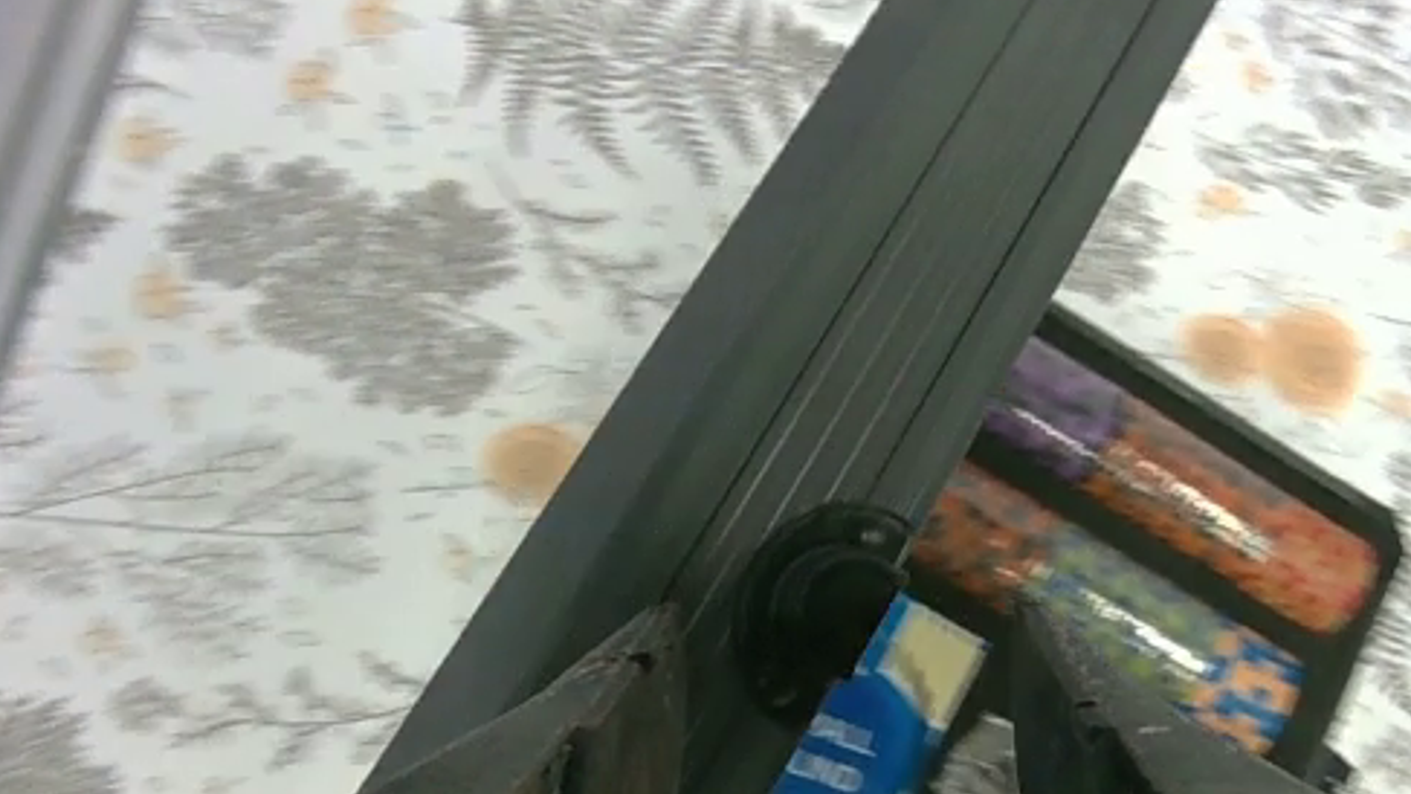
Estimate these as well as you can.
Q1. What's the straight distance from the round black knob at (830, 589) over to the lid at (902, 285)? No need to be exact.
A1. 2 in or so.

